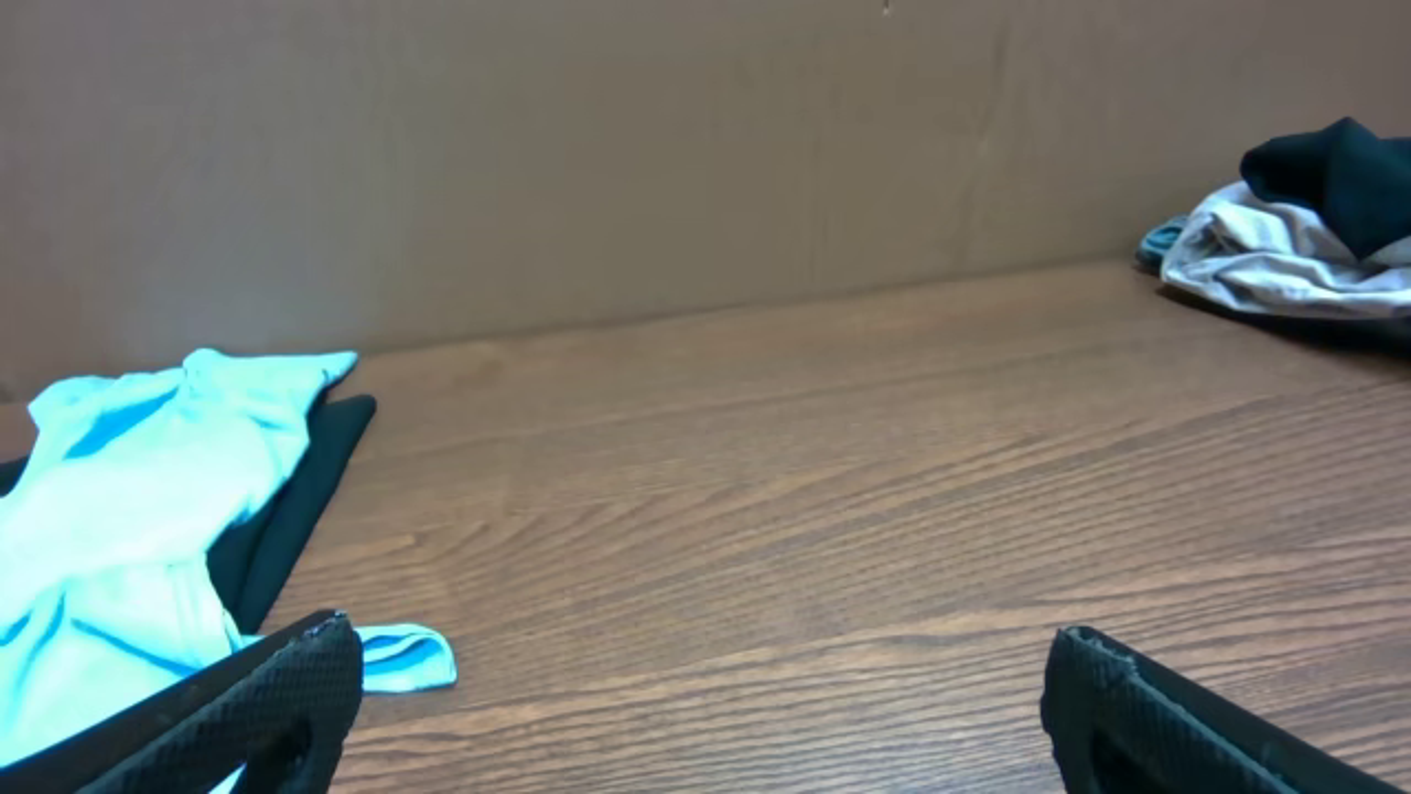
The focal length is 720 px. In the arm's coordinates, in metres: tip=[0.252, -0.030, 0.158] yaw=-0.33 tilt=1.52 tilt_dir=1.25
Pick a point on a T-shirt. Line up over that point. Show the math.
T-shirt: at (122, 541)
Going straight down, the gripper lands: below the image
Gap right in the image ~ -0.307 m
Gap up in the image ~ 0.212 m
Image right, in the arm's axes = (cos(yaw), sin(yaw)) = (cos(-0.33), sin(-0.33)) = (0.946, -0.324)
Image up, in the arm's axes = (-sin(yaw), cos(yaw)) = (0.324, 0.946)
Move = gap right * image right + gap up * image up = -0.307 * (0.946, -0.324) + 0.212 * (0.324, 0.946) = (-0.222, 0.300) m
Target = tip + move = (0.252, -0.030) + (-0.222, 0.300) = (0.030, 0.270) m
Distance to move = sqrt((-0.222)**2 + 0.300**2) = 0.373 m
Lined up to begin with (within 0.02 m)? 0.373 >= 0.02, so no
